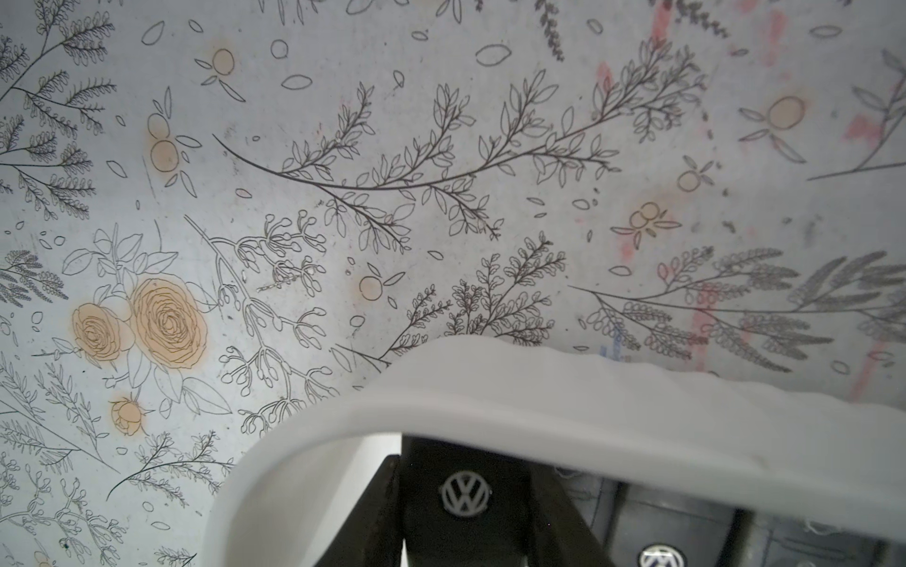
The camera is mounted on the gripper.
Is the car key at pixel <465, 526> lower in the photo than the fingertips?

Yes.

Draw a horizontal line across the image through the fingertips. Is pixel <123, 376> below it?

No.

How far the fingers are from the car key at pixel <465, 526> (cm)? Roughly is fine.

About 2 centimetres.

